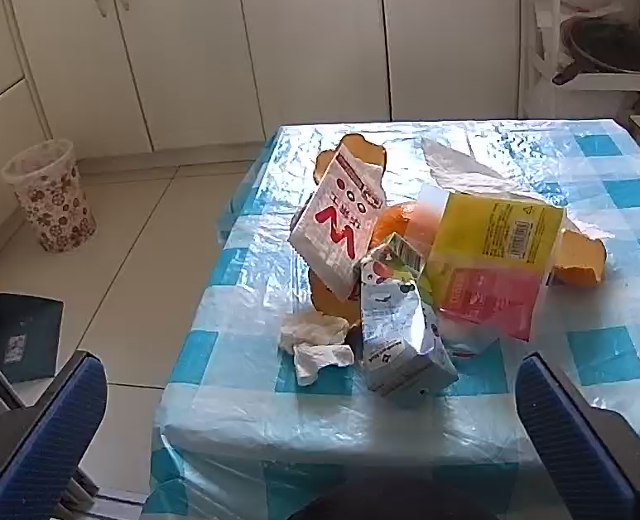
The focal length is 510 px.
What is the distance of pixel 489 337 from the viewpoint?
361 mm

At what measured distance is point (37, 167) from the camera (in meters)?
1.259

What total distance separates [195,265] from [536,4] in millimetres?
1046

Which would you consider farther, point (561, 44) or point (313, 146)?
point (561, 44)

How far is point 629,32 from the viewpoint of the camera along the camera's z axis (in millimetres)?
1023

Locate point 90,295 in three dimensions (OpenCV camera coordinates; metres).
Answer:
(-0.545, 0.092, 1.131)

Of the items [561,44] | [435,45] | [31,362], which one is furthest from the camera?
[435,45]

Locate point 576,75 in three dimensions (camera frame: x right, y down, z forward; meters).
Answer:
(0.579, -0.398, 0.983)

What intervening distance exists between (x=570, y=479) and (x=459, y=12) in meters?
1.306

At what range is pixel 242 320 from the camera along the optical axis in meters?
0.420

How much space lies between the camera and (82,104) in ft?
4.659

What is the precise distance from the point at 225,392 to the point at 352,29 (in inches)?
44.02

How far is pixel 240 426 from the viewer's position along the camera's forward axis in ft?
1.102

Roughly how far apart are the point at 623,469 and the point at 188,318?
1.039 m

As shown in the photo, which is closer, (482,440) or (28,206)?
(482,440)

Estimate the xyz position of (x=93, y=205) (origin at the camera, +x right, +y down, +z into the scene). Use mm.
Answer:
(-690, -156, 1445)

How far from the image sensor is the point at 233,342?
0.401 m

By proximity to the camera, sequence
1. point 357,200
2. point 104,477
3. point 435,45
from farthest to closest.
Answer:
point 435,45 → point 104,477 → point 357,200

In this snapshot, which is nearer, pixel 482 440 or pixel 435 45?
pixel 482 440

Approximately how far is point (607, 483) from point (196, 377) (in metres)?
0.338

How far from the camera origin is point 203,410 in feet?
1.144

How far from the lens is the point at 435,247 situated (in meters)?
0.410

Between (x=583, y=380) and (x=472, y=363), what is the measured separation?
0.085 m
